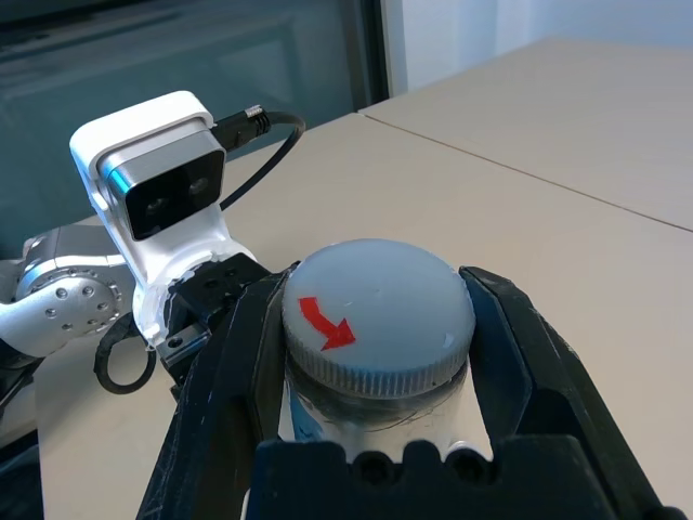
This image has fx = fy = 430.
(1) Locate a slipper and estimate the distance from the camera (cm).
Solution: I'd need a view that shows the slipper, and this one doesn't.
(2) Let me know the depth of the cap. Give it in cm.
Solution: 10.4 cm
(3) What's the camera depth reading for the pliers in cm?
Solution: I can't tell, because I don't see any pliers.
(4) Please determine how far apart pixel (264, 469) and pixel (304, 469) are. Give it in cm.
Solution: 0.6 cm
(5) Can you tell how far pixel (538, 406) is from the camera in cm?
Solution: 8.1 cm
